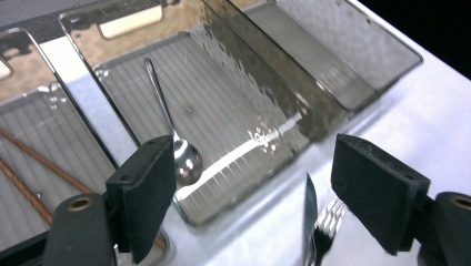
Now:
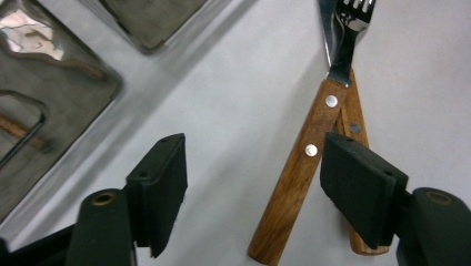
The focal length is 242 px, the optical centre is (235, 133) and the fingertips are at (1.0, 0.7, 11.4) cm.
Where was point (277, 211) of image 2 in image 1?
out of view
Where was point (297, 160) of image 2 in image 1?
out of view
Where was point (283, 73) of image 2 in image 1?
out of view
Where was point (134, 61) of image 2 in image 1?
[184, 235]
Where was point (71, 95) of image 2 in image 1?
out of view
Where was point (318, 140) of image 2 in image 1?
out of view
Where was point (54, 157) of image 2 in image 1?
out of view
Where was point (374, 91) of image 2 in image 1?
out of view
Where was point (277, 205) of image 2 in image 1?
out of view
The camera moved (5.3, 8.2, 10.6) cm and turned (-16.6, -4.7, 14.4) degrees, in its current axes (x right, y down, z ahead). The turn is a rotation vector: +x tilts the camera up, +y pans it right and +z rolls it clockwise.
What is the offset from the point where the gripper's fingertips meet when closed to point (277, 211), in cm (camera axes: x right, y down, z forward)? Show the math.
Same point in image 1: out of view, so can't triangulate
Depth ≈ 11.9 cm
Right of the camera = (x − centre x) × depth ÷ focal length = (277 − 235) × 11.9 ÷ 242 = 2.1 cm
Down from the camera = (y − centre y) × depth ÷ focal length = (211 − 133) × 11.9 ÷ 242 = 3.8 cm
From the fingertips = (right, down, depth) − fingertips = (2.1, 3.8, 11.9) − (1.0, 0.7, 11.4) = (1.1, 3.1, 0.5) cm
Between the fingers? no
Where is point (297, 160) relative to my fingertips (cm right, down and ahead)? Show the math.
Same point in image 1: out of view, so can't triangulate
Depth ≈ 12.0 cm
Right of the camera = (x − centre x) × depth ÷ focal length = (297 − 235) × 12.0 ÷ 242 = 3.1 cm
Down from the camera = (y − centre y) × depth ÷ focal length = (160 − 133) × 12.0 ÷ 242 = 1.3 cm
From the fingertips = (right, down, depth) − fingertips = (3.1, 1.3, 12.0) − (1.0, 0.7, 11.4) = (2.1, 0.6, 0.6) cm
Between the fingers? maybe
